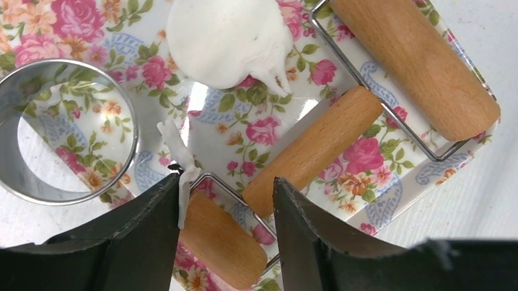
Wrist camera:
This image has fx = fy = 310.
Input: Which direction, left or right, in the camera's frame, would you tell someone to slide the gripper so it sits level with the brown wooden roller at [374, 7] side to side?
Output: right
Input: Suppose a check flags an error unless the brown wooden roller sits right of the gripper from the camera's view. Would the check pass?
Output: yes
